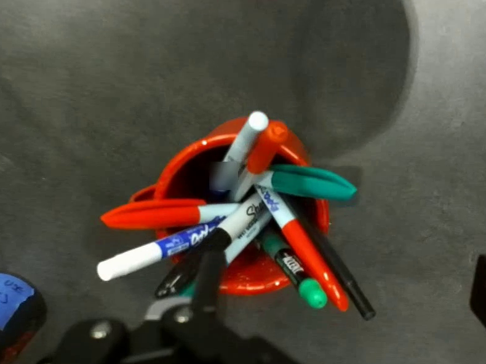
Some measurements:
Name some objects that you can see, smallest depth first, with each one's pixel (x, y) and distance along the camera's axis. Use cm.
1. marker pen: [277, 133], 17.9 cm
2. marker pen: [302, 181], 20.6 cm
3. marker pen: [128, 216], 21.2 cm
4. marker pen: [295, 235], 21.6 cm
5. marker pen: [125, 263], 21.8 cm
6. marker pen: [224, 178], 23.7 cm
7. marker pen: [248, 212], 24.8 cm
8. red mug: [186, 175], 24.9 cm
9. marker pen: [239, 244], 25.0 cm
10. marker pen: [271, 242], 25.3 cm

